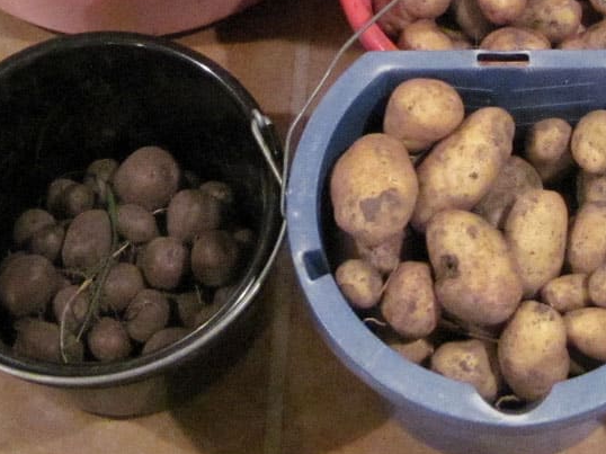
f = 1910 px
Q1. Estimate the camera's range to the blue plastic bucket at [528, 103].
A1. The depth of the blue plastic bucket at [528, 103] is 134 cm.

